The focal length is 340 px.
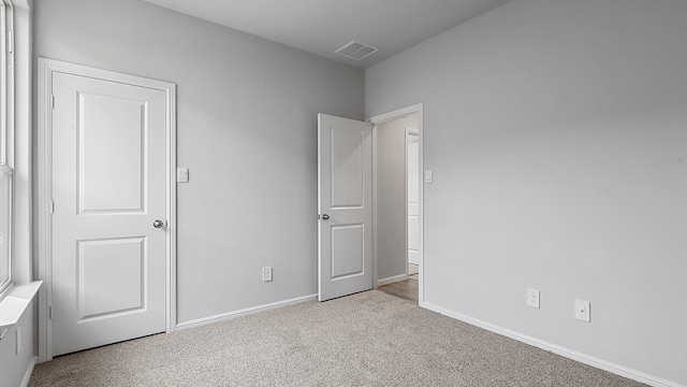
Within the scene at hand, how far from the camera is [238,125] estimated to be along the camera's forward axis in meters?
3.08

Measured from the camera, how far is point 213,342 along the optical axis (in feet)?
8.29

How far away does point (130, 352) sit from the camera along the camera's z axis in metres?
2.36

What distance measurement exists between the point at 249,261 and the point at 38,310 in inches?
57.7

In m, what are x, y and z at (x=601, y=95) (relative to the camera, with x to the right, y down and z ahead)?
(1.67, -0.63, 2.18)

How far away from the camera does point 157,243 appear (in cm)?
266

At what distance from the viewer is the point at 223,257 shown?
2.99m

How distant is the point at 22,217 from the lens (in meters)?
2.12

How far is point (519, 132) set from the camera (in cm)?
261

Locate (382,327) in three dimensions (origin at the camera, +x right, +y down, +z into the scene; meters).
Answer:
(0.33, 1.11, 2.81)

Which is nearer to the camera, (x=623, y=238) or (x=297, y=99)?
(x=623, y=238)

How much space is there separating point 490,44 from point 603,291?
202 centimetres

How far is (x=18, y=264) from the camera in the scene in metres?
2.09

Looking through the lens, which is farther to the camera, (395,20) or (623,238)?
(395,20)

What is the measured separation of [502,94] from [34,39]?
11.0 ft

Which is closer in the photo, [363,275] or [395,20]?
[395,20]

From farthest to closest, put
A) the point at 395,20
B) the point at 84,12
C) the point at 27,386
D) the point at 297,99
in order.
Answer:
1. the point at 297,99
2. the point at 395,20
3. the point at 84,12
4. the point at 27,386

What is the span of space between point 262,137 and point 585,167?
2608 millimetres

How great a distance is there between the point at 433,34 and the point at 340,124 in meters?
1.24

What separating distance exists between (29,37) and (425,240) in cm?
337

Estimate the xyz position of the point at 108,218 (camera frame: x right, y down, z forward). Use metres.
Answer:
(-1.71, 0.18, 2.46)

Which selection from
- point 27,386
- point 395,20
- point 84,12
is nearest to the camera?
point 27,386

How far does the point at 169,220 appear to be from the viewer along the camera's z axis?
2.70m
